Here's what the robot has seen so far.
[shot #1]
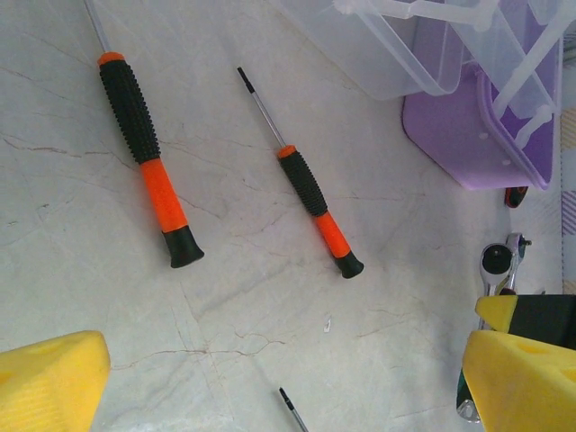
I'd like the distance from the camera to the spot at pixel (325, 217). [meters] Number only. 0.220
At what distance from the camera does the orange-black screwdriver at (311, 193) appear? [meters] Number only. 0.213
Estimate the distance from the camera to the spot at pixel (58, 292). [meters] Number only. 0.136
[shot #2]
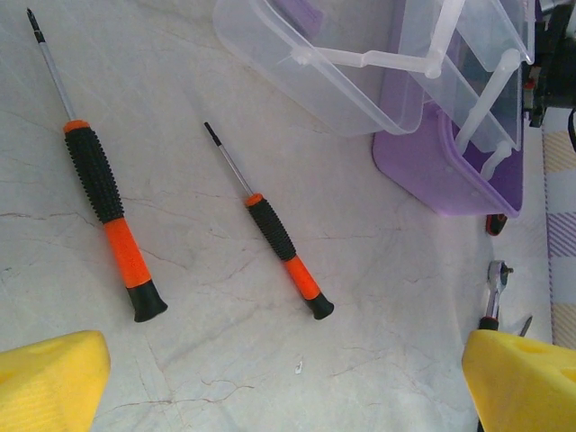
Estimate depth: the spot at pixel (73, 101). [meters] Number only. 0.161
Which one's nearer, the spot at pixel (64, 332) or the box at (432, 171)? spot at pixel (64, 332)
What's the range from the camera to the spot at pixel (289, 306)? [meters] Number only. 0.232
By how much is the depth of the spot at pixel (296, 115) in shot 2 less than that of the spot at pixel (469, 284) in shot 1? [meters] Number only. 0.116
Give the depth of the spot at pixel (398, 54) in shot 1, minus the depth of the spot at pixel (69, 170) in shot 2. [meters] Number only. 0.056
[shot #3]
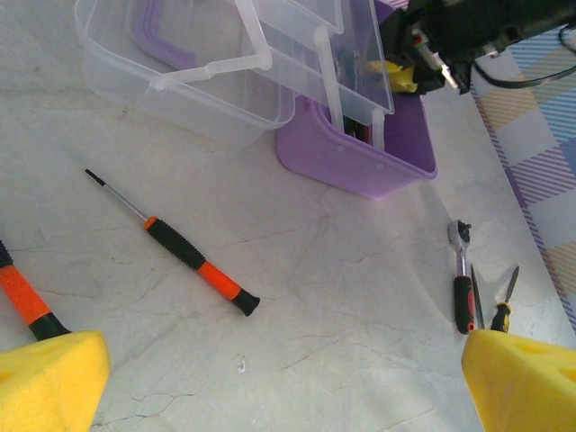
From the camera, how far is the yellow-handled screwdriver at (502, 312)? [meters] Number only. 0.436
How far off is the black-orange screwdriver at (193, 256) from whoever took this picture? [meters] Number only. 0.238
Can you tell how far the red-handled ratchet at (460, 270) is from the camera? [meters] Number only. 0.424
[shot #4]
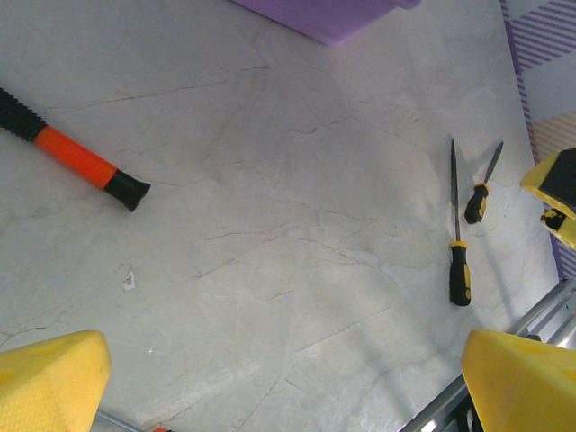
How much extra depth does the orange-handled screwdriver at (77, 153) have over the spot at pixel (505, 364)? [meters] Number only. 0.074
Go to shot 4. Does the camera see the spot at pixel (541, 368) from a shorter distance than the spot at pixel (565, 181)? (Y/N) Y
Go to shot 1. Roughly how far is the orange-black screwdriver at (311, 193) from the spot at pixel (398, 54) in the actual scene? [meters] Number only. 0.101
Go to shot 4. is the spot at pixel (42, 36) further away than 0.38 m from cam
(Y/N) N
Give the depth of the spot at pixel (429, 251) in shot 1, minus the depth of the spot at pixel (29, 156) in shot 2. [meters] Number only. 0.171
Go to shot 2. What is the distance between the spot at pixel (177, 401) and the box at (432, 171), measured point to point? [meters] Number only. 0.240
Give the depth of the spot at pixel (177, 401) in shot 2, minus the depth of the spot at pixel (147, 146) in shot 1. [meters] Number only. 0.029
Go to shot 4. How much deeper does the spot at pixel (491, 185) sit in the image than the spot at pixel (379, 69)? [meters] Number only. 0.109
